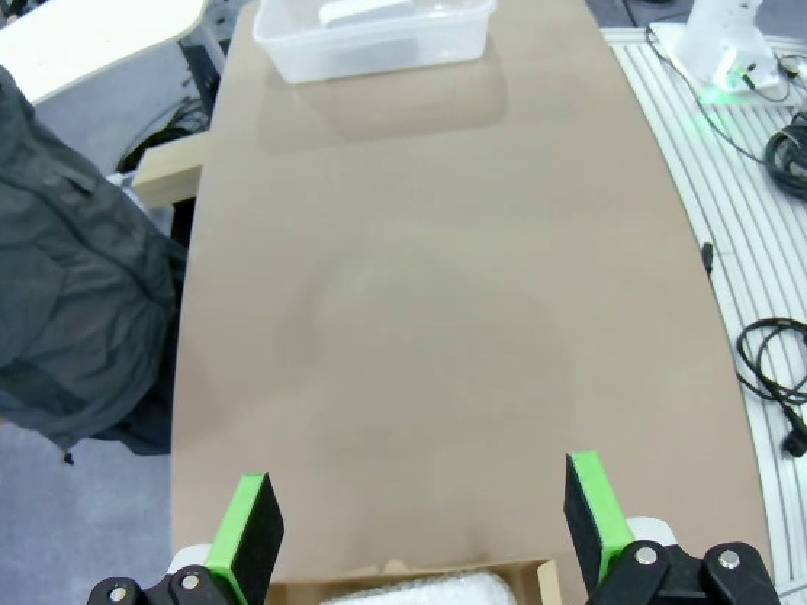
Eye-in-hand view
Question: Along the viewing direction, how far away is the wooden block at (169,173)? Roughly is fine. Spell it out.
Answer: One hundred fifty-six centimetres.

